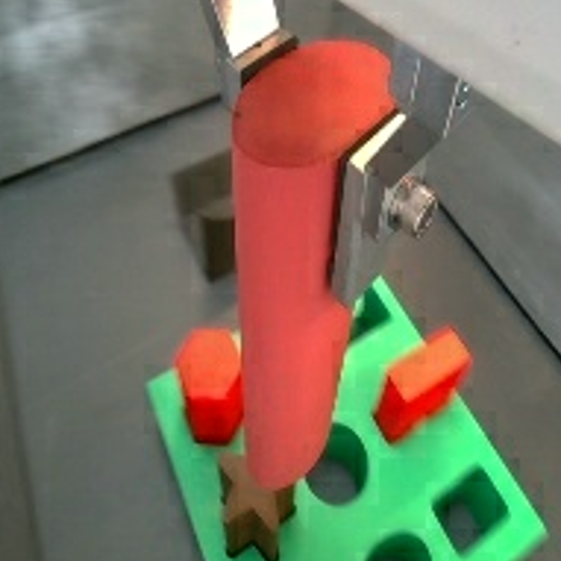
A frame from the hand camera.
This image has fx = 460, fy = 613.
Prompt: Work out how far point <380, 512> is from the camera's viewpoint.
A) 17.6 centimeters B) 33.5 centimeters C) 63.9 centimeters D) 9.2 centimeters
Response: B)

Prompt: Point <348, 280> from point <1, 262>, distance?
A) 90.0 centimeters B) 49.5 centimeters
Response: B)

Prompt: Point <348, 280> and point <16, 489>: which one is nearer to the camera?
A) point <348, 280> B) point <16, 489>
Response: A)

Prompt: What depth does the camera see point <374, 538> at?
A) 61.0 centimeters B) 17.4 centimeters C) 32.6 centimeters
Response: C)

